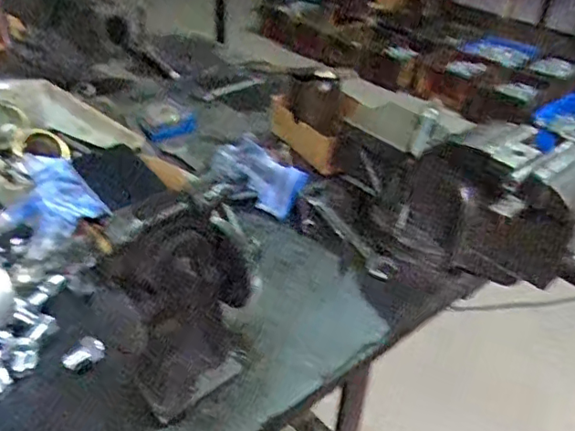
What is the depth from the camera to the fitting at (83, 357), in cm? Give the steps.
Opposite edges: (68, 370), (100, 340)
Real size parallel to the image plane ≈ 3.7 cm
Apparent size = √((100 - 68)² + (370 - 340)²) = 44 px
Focal length ≈ 560 px
Distance from the camera = focal length × real size / apparent size = 560 × 3.7 / 44 = 47.1 cm
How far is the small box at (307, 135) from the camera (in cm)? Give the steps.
Opposite edges: (273, 96), (334, 172)
Real size parallel to the image plane ≈ 14.1 cm
Apparent size = √((334 - 273)² + (172 - 96)²) = 97 px
Distance from the camera = focal length × real size / apparent size = 560 × 14.1 / 97 = 81.4 cm
